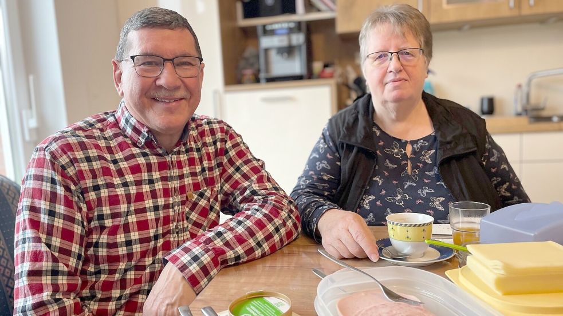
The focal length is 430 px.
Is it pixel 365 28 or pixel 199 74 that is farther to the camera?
pixel 365 28

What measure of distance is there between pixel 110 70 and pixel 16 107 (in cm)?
62

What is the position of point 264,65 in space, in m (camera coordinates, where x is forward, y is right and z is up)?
(2.98, -0.12, 0.64)

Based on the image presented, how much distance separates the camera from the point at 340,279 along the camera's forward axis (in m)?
0.77

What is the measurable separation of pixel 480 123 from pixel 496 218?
0.67 m

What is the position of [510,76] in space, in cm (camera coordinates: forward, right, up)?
(303, 160, 57)

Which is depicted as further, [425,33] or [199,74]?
[425,33]

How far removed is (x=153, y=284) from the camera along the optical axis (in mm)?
1063

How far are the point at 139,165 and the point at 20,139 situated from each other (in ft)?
5.01

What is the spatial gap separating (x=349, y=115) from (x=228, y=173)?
493mm

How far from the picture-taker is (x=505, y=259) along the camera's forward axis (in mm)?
687

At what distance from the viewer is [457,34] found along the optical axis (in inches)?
120

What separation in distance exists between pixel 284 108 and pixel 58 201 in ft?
6.60

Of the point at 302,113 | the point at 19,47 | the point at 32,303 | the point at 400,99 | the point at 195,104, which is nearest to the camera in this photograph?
the point at 32,303

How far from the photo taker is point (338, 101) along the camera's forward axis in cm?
311

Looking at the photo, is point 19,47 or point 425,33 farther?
point 19,47

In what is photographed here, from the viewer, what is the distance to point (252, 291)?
2.39ft

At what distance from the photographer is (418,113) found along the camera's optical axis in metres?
1.50

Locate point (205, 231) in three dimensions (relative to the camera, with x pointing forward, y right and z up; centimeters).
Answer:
(106, -18, -18)

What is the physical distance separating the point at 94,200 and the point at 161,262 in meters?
0.22

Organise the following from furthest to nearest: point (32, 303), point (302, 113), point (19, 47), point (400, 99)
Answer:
point (302, 113)
point (19, 47)
point (400, 99)
point (32, 303)

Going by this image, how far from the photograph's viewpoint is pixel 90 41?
2.54 meters

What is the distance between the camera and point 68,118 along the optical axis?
7.58ft
